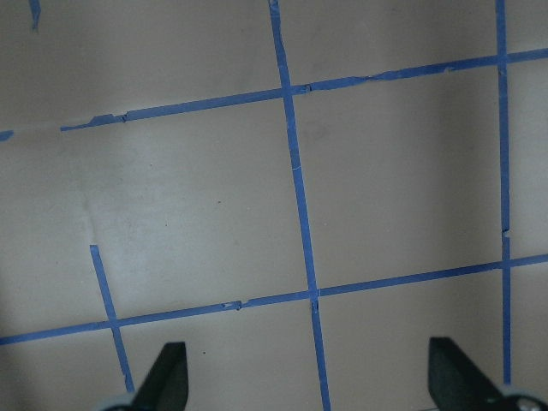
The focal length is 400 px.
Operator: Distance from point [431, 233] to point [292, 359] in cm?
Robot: 23.4 cm
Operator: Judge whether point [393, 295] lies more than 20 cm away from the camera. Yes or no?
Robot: Yes
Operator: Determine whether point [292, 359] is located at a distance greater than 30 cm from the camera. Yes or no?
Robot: Yes
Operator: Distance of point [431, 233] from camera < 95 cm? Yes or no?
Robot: Yes
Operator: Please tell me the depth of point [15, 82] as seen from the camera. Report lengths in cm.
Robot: 42.1 cm
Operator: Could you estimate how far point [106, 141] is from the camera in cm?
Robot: 43.8 cm
